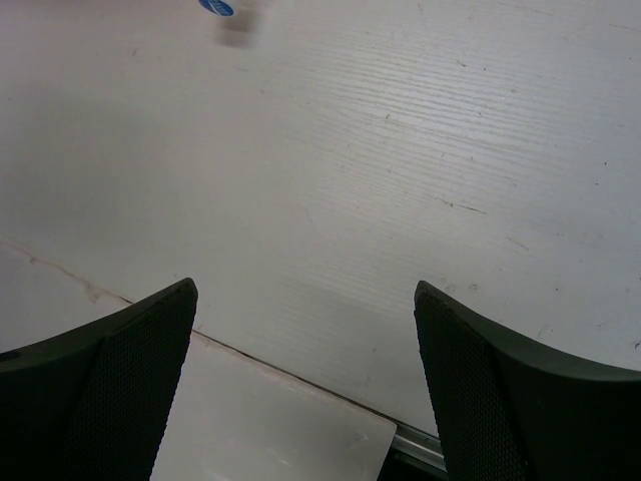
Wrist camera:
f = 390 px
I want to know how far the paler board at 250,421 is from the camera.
Around 0.300 metres.
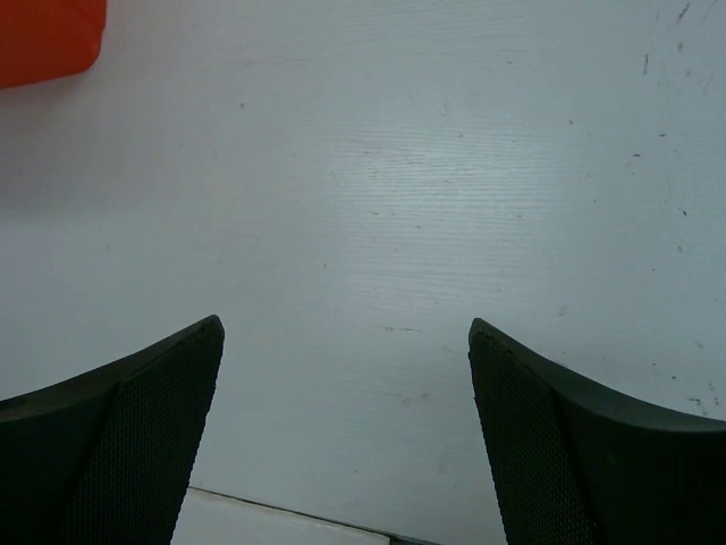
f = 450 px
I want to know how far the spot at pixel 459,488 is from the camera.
Around 0.328 metres.
